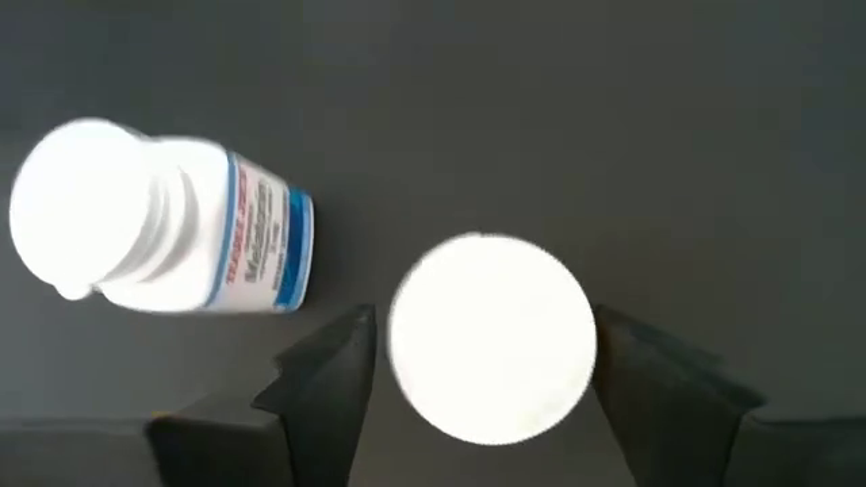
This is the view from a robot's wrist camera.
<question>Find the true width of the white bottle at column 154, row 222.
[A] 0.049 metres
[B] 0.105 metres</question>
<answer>A</answer>
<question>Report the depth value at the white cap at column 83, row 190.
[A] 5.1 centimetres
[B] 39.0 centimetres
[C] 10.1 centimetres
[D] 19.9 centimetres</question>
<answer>C</answer>
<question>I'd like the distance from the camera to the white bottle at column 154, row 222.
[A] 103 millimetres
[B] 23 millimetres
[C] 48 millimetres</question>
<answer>A</answer>
